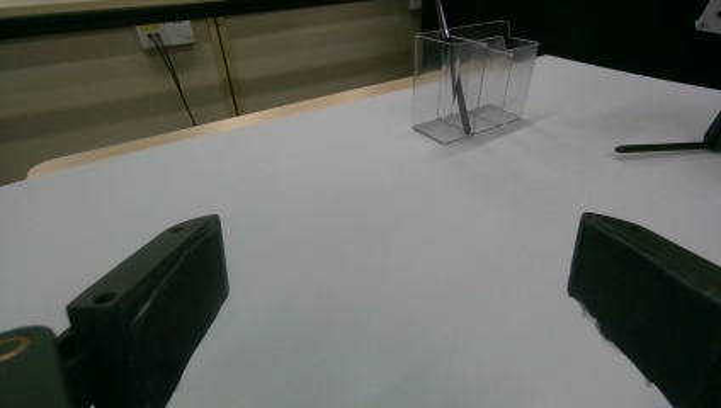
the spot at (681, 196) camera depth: 29.8 cm
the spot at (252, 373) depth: 18.5 cm
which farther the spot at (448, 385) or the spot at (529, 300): The spot at (529, 300)
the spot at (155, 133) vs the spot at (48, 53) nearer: The spot at (48, 53)
